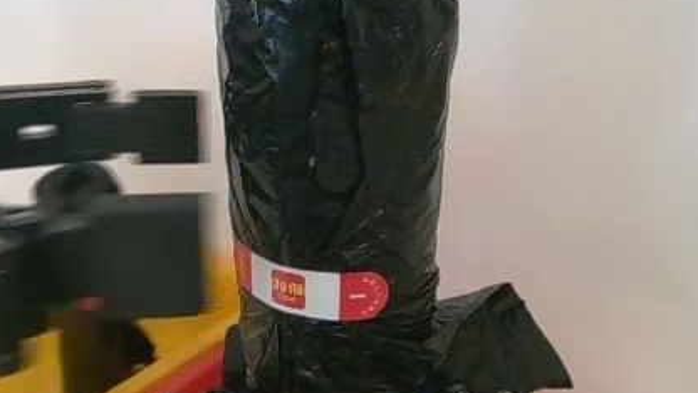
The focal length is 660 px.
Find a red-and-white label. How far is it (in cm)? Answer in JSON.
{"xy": [317, 294], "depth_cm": 12.7}
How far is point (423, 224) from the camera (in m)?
0.128
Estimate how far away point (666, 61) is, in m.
0.283
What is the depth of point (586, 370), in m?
0.363
